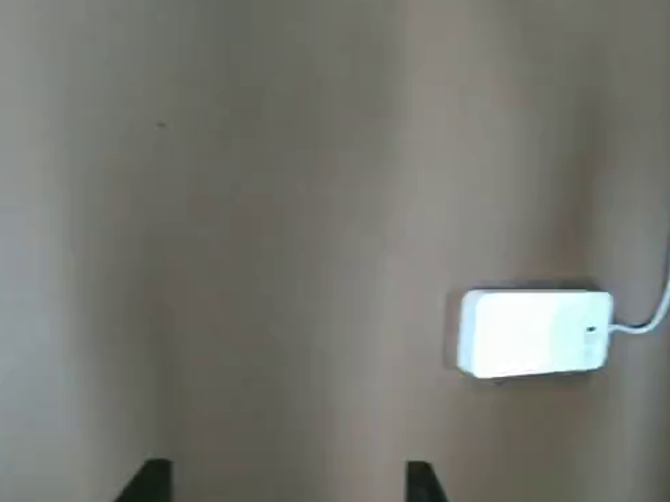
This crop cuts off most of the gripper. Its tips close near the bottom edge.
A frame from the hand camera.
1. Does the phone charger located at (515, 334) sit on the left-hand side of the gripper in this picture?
No.
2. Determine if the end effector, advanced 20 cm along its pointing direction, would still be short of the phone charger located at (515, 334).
Yes.
